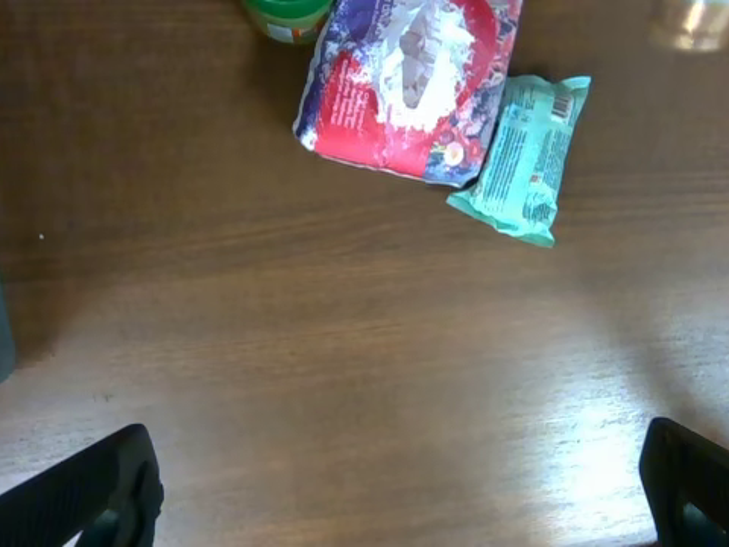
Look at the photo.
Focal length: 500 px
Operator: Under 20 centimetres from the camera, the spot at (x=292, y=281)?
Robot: no
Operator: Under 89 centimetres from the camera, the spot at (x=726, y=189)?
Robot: yes
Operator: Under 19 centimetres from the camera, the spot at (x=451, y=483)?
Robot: no
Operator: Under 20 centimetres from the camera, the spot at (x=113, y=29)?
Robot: no
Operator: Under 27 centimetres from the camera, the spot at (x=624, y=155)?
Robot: no
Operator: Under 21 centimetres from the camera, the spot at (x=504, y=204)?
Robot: no
